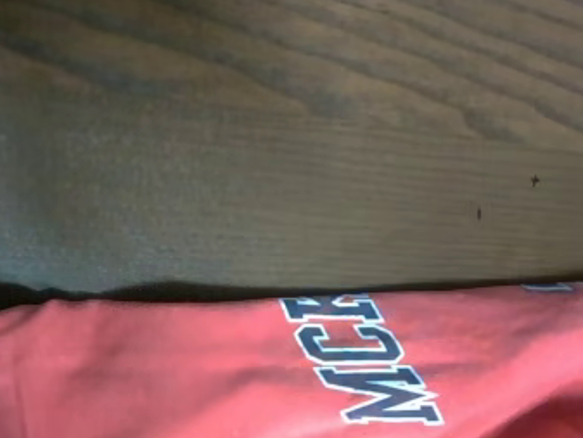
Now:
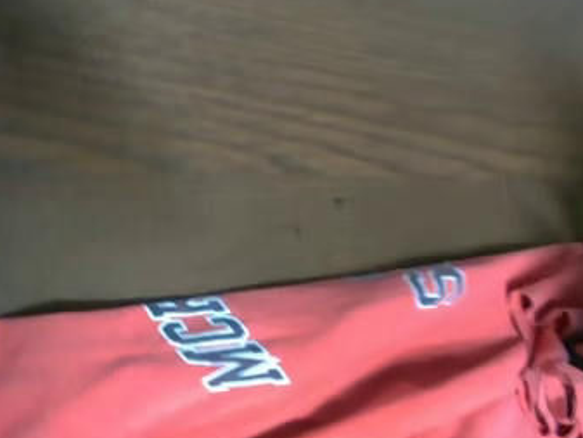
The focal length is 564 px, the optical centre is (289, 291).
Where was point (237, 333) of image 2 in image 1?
[390, 352]
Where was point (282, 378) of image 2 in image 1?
[436, 417]
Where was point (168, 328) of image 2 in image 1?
[306, 335]
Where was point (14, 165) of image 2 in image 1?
[138, 86]
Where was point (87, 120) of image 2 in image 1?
[241, 30]
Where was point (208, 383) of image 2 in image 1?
[347, 415]
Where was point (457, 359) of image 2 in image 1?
out of view
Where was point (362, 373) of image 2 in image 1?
[523, 412]
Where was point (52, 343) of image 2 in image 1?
[163, 342]
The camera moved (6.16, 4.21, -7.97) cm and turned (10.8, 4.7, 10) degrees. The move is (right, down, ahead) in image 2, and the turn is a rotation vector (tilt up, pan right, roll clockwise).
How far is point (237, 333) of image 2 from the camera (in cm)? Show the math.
Same point in image 1: (390, 352)
Lens distortion: small
Without the rotation = (390, 352) rotated by (-10.8, -4.7, -10) degrees = (364, 446)
Shift in x = 364 - 237 = 127 px
Pixels from centre = 364 - 289 = 75 px
Depth = (focal length * move right - pixels from centre * move ahead) / shift = (564 * 6.16 - 75 * (-7.97)) / 127 = (3474.24 - (-597.75)) / 127 = 4071.99 / 127 = 32.1 cm
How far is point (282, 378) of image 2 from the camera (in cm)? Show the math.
Same point in image 1: (436, 417)
Lens distortion: small
Without the rotation = (436, 417) rotated by (-10.8, -4.7, -10) degrees = (424, 505)
Shift in x = 424 - 282 = 142 px
Pixels from centre = 424 - 289 = 135 px
Depth = (focal length * move right - pixels from centre * move ahead) / shift = (564 * 6.16 - 135 * (-7.97)) / 142 = (3474.24 - (-1075.95)) / 142 = 4550.19 / 142 = 32.0 cm
